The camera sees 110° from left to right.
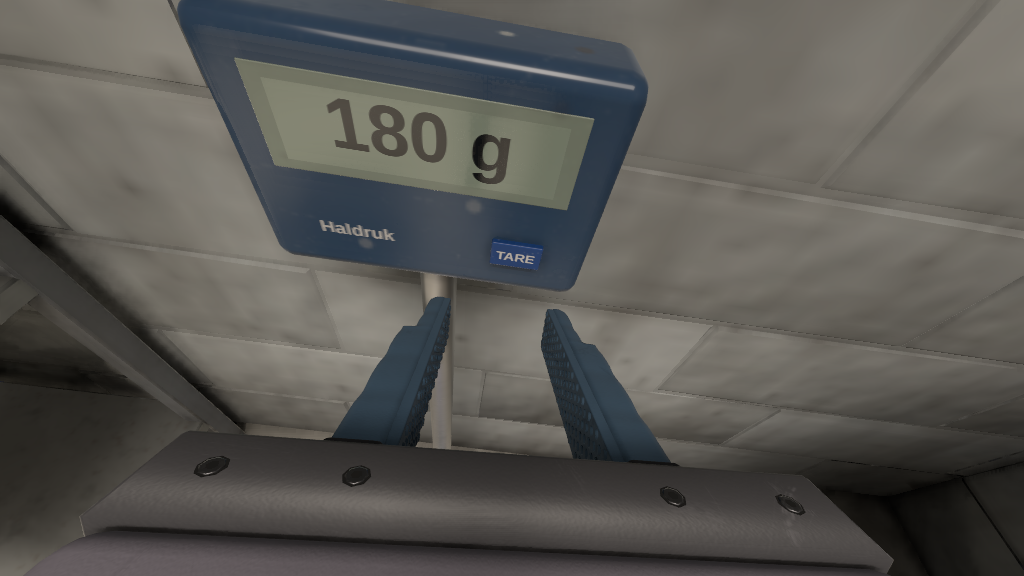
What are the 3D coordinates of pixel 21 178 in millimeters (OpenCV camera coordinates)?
(-485, -108, 362)

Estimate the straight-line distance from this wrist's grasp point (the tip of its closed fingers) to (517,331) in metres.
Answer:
0.29

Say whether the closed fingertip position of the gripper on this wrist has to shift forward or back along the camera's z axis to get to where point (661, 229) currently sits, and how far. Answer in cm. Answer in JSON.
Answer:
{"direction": "forward", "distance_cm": 14.7}

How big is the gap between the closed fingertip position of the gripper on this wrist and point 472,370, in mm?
400

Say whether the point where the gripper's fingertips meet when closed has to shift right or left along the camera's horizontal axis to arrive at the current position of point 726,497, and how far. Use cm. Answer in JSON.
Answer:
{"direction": "right", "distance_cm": 5.0}

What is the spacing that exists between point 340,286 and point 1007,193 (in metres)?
0.64

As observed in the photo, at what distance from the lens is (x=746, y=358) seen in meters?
0.51

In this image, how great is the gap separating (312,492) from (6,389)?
1.10m

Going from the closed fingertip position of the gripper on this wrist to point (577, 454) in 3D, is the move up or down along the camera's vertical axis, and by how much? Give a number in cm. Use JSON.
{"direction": "down", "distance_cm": 3.6}

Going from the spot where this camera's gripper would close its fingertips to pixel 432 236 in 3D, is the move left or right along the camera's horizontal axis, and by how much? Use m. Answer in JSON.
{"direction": "left", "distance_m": 0.044}

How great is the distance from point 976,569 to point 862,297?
33.84 inches

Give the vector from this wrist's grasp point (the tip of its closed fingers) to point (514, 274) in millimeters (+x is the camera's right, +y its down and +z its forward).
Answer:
(10, -30, 55)

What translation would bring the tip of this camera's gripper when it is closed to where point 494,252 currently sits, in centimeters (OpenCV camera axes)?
(-0.3, -4.3, 3.5)

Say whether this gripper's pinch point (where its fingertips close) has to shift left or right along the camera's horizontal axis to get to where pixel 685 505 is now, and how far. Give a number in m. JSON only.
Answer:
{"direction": "right", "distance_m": 0.041}

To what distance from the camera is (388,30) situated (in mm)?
164

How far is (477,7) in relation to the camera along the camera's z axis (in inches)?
9.22

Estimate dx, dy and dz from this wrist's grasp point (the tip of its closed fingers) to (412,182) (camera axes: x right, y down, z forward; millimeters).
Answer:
(-49, -81, 3)

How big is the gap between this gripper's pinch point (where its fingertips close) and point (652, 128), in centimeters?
20.1

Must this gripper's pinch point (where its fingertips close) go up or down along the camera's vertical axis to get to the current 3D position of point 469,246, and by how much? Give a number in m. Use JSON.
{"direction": "up", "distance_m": 0.048}

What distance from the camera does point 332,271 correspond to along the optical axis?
435mm
